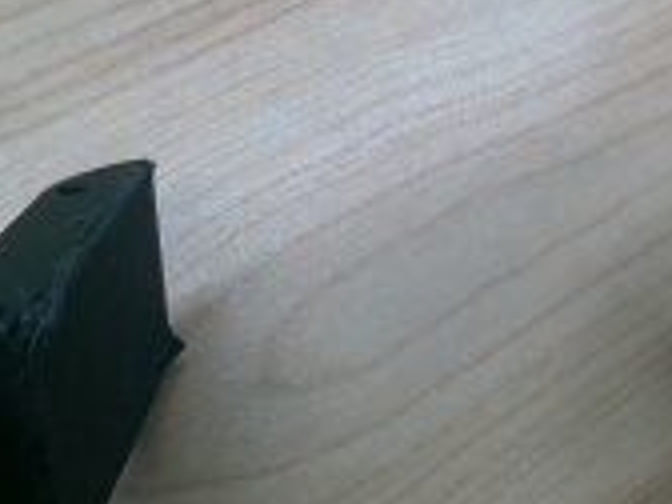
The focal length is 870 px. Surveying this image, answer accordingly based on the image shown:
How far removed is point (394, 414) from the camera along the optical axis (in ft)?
0.337

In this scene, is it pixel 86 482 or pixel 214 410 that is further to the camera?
pixel 214 410

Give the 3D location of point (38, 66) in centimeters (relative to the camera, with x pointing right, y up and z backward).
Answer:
(-4.2, 2.6, -12.6)

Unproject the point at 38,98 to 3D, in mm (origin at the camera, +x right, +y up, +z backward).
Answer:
(-41, 21, -124)

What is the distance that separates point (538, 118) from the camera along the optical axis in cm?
12.0

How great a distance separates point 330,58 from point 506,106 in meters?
0.026

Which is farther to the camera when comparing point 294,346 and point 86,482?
point 294,346

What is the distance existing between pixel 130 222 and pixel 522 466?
2.04 inches

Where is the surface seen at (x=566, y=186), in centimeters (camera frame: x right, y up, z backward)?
(3.1, 0.9, -11.5)

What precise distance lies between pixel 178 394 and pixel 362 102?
4.7 cm

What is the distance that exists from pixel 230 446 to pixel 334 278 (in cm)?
2.4

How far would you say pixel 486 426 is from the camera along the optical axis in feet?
0.334

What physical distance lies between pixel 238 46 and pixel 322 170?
2.4 centimetres

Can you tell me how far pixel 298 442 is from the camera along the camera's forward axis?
102 mm

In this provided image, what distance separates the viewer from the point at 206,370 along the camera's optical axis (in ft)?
0.348

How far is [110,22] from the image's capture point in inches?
5.08

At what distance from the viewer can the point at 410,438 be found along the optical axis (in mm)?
101

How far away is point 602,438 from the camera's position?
10.0 centimetres

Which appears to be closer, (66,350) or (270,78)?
(66,350)

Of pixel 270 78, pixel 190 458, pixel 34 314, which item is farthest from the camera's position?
pixel 270 78

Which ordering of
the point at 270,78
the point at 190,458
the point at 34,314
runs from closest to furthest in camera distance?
the point at 34,314 → the point at 190,458 → the point at 270,78

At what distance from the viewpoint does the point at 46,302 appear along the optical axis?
0.070 metres

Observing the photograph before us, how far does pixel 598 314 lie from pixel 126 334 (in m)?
0.057
